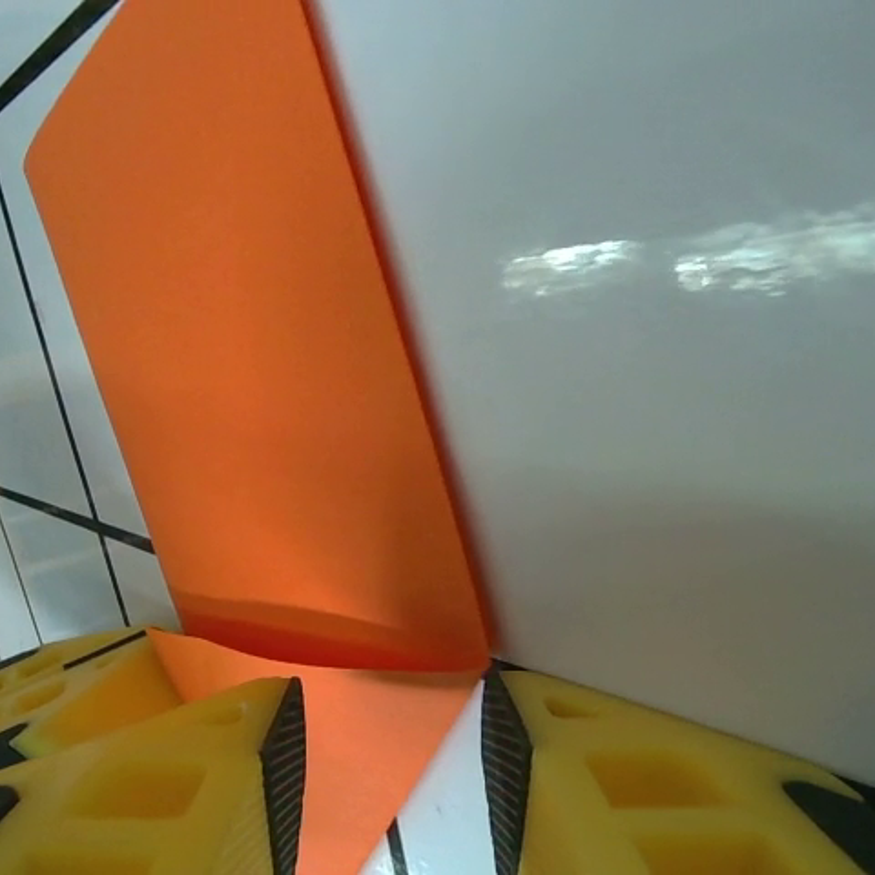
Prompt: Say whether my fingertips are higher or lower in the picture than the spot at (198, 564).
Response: In the picture, the fingertips appear lower than the spot at (198, 564).

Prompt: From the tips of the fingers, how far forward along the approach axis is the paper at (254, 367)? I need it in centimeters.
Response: Moving straight along its axis, the tool tip reaches the level of the paper at (254, 367) after 3.6cm.

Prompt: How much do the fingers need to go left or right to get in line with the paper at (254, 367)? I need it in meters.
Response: The left/right gap between the gripper fingers and the paper at (254, 367) measures 0.021m to the left.

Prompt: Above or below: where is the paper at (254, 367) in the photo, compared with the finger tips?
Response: The paper at (254, 367) appears above the finger tips in the photo.

